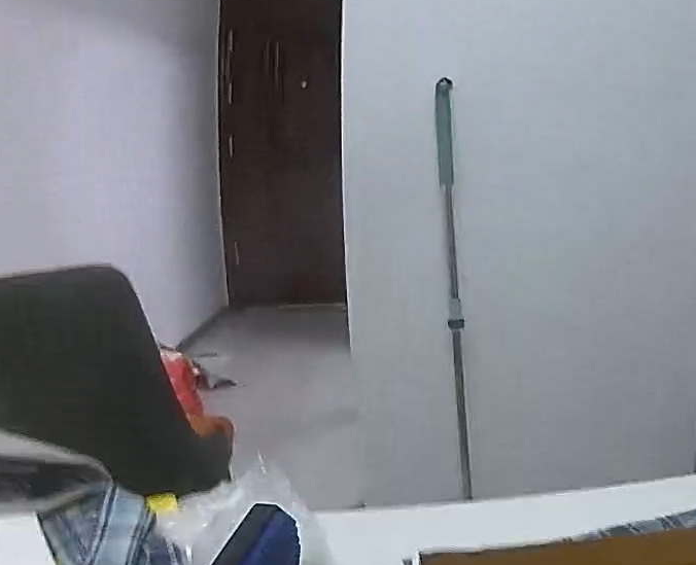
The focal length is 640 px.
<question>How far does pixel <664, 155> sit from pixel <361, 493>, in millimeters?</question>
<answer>~1396 millimeters.</answer>
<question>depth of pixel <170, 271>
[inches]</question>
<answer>~138.2 inches.</answer>
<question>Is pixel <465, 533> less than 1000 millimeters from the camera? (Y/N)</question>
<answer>Y.</answer>
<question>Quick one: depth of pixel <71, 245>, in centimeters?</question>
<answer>~249.3 centimeters.</answer>
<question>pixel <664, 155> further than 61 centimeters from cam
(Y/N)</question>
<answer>Y.</answer>
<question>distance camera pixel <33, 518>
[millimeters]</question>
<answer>~449 millimeters.</answer>
